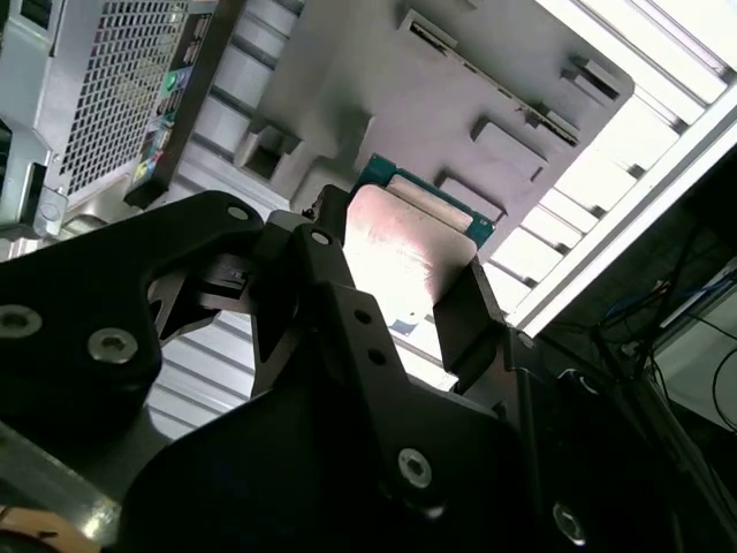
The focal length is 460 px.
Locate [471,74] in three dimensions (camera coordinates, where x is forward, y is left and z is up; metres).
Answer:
(0.311, -0.071, 0.136)

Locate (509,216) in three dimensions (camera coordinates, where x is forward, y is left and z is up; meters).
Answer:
(0.360, -0.113, 0.045)

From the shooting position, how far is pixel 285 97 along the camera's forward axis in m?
0.33

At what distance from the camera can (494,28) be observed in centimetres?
29.5

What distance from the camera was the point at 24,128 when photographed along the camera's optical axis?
18.3cm

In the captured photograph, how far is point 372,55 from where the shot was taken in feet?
1.01

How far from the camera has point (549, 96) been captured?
313mm

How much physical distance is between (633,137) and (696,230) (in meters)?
1.10

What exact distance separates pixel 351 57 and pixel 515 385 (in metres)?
0.28

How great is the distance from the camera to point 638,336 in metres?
1.32

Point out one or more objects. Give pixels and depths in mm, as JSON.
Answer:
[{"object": "cpu", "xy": [405, 236], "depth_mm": 144}]

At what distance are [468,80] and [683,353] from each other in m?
1.32

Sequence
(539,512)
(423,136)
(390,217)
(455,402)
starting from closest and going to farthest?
(539,512) < (455,402) < (390,217) < (423,136)

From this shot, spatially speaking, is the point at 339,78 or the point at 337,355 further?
the point at 339,78

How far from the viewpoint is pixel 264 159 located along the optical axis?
33.1cm

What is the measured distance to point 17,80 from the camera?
0.17m

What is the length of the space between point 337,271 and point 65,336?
5.5 centimetres

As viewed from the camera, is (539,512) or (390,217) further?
(390,217)
